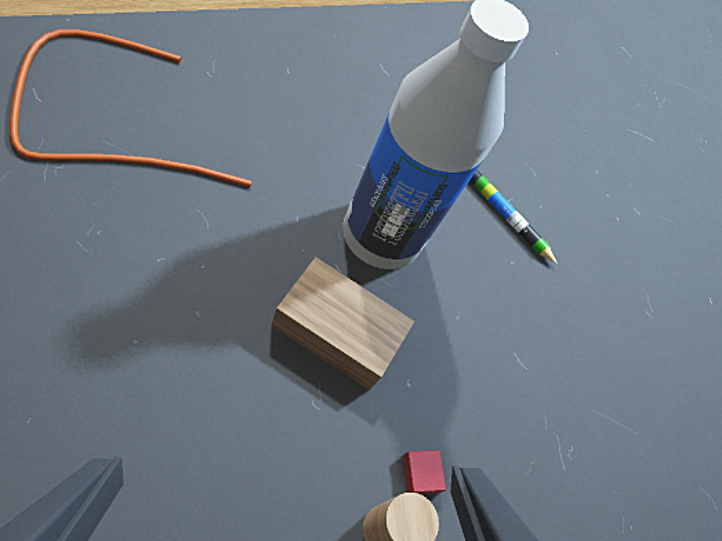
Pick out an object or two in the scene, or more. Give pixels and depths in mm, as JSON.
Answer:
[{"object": "block", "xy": [341, 323], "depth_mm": 385}, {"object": "cylinder", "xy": [401, 525], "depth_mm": 313}, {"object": "pen", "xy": [512, 215], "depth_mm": 492}, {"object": "bottle", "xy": [434, 138], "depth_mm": 330}]

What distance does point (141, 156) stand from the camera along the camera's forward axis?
17.28 inches

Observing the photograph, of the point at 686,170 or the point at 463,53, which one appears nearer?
the point at 463,53

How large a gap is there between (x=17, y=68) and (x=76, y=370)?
248 millimetres

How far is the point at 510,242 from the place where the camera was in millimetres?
491

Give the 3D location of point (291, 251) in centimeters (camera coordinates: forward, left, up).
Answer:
(43.3, 5.0, 1.3)

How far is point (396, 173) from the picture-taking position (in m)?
0.36

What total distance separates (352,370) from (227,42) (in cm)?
31.0

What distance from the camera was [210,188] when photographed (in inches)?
17.37

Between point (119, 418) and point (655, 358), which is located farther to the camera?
point (655, 358)

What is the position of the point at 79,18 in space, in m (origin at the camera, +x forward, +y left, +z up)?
(0.487, 0.229, 0.204)

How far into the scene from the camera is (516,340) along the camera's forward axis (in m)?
0.45

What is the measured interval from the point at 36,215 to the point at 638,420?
445mm

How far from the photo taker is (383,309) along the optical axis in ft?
1.30

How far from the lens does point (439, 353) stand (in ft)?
1.39

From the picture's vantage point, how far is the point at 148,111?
0.46m

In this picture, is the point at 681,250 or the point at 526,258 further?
the point at 681,250

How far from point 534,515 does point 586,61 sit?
461mm
